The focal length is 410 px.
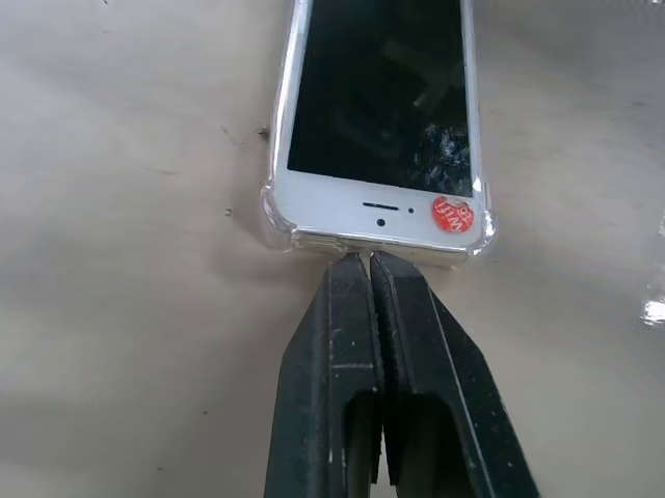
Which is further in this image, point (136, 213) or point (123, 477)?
point (136, 213)

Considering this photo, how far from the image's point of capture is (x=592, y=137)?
0.142 m

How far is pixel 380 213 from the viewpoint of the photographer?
10.9 centimetres

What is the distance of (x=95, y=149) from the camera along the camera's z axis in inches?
4.41

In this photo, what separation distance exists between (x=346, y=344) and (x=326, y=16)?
10.8cm

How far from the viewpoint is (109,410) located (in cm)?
8.7

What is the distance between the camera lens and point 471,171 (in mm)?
118

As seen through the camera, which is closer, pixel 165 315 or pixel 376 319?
pixel 376 319

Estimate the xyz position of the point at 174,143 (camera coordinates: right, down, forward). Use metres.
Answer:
(-0.045, -0.030, 0.116)

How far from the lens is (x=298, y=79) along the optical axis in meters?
0.118

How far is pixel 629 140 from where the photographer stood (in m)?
0.145

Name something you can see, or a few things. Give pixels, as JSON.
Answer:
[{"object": "clear plastic phone case", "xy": [271, 213]}]

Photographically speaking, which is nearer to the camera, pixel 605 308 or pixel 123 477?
pixel 123 477

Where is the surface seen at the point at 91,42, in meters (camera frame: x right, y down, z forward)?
(-0.075, -0.065, 0.125)

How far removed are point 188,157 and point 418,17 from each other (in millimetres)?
85

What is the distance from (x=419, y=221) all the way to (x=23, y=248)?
0.100 metres

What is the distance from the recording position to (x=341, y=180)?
0.359ft

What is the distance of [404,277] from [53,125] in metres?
0.106
